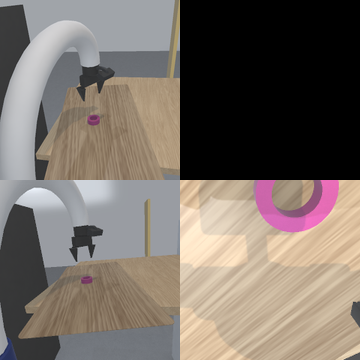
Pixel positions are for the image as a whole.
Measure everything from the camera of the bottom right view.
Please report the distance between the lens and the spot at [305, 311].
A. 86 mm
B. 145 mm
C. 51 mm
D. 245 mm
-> D
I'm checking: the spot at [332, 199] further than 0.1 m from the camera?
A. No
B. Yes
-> B
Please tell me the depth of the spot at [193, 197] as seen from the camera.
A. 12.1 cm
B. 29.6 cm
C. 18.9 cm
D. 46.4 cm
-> C
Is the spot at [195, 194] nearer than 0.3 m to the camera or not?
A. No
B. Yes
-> B
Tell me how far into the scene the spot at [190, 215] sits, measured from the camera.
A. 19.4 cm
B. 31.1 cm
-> A
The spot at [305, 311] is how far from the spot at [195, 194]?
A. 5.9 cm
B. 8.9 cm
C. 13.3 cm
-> C
